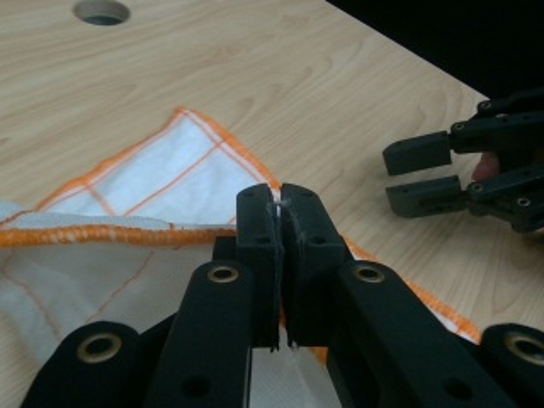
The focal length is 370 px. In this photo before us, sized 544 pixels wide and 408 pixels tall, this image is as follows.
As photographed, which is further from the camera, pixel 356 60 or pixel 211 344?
pixel 356 60

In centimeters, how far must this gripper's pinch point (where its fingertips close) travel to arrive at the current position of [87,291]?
10.0

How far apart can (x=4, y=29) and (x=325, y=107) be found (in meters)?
0.269

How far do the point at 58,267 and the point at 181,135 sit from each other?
0.120m

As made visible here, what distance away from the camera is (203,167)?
0.240 metres

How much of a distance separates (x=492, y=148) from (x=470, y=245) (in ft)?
0.217

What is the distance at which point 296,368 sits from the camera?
0.179 meters

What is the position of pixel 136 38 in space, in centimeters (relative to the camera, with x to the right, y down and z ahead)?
(-11.8, -14.5, 31.2)

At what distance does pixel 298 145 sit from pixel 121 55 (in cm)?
16.3

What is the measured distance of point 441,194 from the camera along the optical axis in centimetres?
21.9

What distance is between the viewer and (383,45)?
1.360ft

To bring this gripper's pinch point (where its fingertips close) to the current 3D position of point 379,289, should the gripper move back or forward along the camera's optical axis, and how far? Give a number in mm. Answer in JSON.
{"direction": "back", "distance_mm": 46}

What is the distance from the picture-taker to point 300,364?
0.592ft

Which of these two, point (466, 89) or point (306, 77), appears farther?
point (466, 89)

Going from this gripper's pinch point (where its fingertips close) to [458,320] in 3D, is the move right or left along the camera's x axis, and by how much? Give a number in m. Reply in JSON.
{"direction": "right", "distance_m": 0.108}

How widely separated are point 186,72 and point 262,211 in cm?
24.2

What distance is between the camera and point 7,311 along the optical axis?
15.9cm

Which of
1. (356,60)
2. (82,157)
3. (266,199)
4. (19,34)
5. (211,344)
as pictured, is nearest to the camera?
(211,344)

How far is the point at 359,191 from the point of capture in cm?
26.8

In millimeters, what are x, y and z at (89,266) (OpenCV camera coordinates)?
(-83, 28, 161)

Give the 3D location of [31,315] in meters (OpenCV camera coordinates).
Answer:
(-0.110, 0.051, 0.158)

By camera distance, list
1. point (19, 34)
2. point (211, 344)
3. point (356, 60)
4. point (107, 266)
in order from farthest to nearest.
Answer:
point (356, 60) > point (19, 34) > point (107, 266) > point (211, 344)

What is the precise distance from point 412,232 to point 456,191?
0.050 meters

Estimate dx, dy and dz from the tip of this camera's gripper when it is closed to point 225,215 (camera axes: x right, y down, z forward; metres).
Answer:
(-0.028, -0.001, 0.110)

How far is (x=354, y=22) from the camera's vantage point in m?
0.432

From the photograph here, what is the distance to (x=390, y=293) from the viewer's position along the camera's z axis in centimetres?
6.7

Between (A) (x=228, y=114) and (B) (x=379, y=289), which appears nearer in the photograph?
(B) (x=379, y=289)
